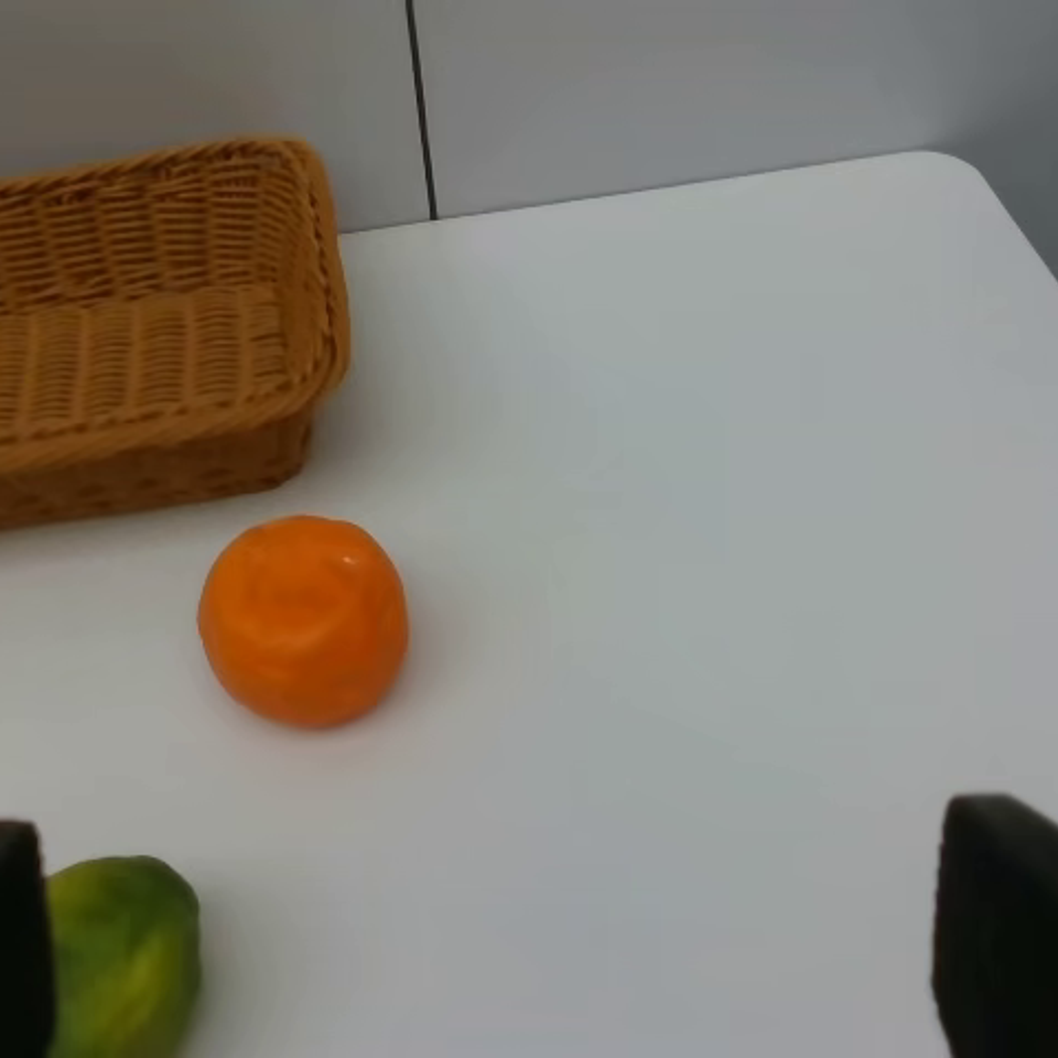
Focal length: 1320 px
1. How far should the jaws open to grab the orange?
0.072 m
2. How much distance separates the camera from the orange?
0.443 m
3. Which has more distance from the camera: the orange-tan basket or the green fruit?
the orange-tan basket
